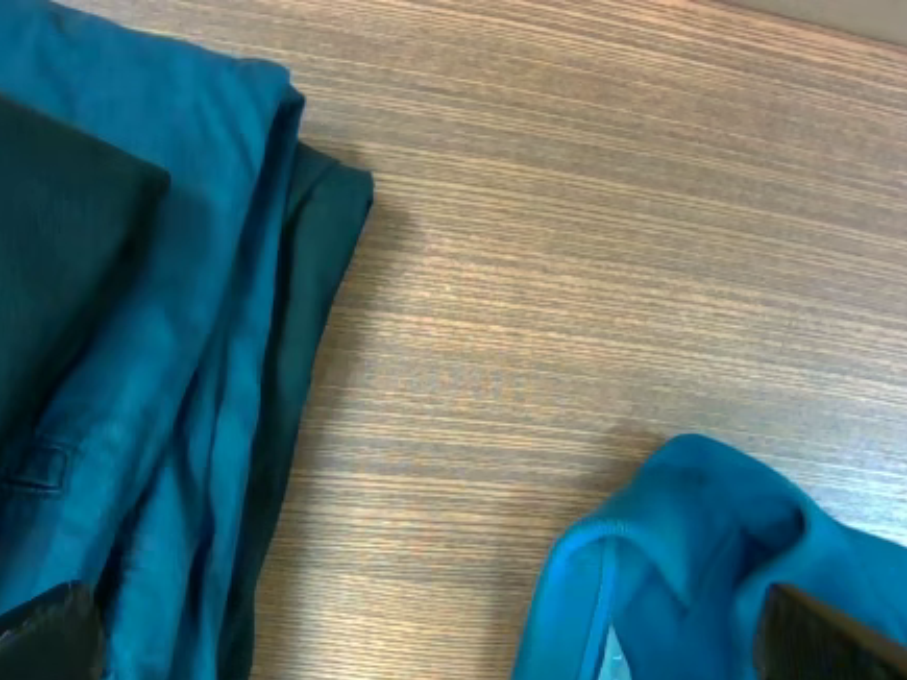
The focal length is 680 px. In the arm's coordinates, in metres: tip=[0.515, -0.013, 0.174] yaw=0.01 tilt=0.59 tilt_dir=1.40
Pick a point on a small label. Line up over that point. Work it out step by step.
Small label: at (614, 670)
Spot straight below the gripper: (374, 513)
Error right in the image ≈ 0.097 m
Error up in the image ≈ -0.062 m
Image right, in the arm's axes = (cos(yaw), sin(yaw)) = (cos(0.01), sin(0.01)) = (1.000, 0.010)
Image up, in the arm's axes = (-sin(yaw), cos(yaw)) = (-0.010, 1.000)
Move = error right * image right + error up * image up = 0.097 * (1.000, 0.010) + (-0.062) * (-0.010, 1.000) = (0.098, -0.061) m
Goal = tip + move = (0.515, -0.013) + (0.098, -0.061) = (0.613, -0.074) m
Length of the move = sqrt(0.098^2 + (-0.061)^2) = 0.115 m
Lined up before moving (within 0.02 m)? 0.115 >= 0.02, so no
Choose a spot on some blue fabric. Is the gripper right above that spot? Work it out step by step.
Blue fabric: at (703, 535)
Spot straight below the gripper: (374, 513)
Error right in the image ≈ 0.125 m
Error up in the image ≈ -0.005 m
Image right, in the arm's axes = (cos(yaw), sin(yaw)) = (cos(0.01), sin(0.01)) = (1.000, 0.010)
Image up, in the arm's axes = (-sin(yaw), cos(yaw)) = (-0.010, 1.000)
Move = error right * image right + error up * image up = 0.125 * (1.000, 0.010) + (-0.005) * (-0.010, 1.000) = (0.125, -0.004) m
Goal = tip + move = (0.515, -0.013) + (0.125, -0.004) = (0.640, -0.017) m
Length of the move = sqrt(0.125^2 + (-0.004)^2) = 0.125 m
Lined up (within 0.02 m)? 0.125 >= 0.02, so no
